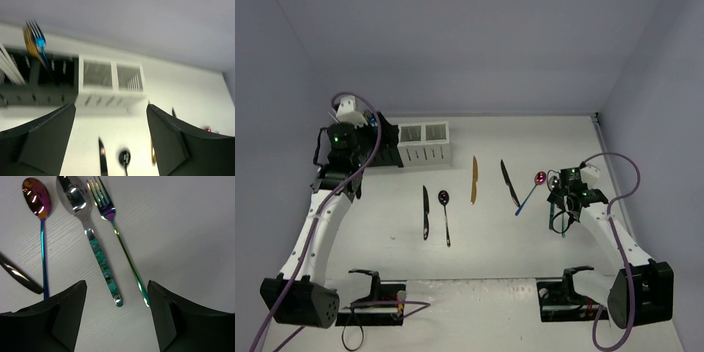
Report the depth value at the white caddy at (110, 76).
A. 39.0 cm B. 26.9 cm
-> A
If you stretched a string from the white caddy at (110, 76) straight to the black caddy at (36, 88), how long would it be?
A. 87.1 cm B. 39.6 cm C. 18.0 cm D. 8.2 cm
-> C
Distance from the blue fork at (38, 36) to the point at (134, 79)?
A. 57.3 cm B. 27.8 cm
-> B
How far does the point at (149, 45) sit from the point at (162, 146)?
A. 58.1 cm B. 18.5 cm C. 39.7 cm D. 27.1 cm
-> A
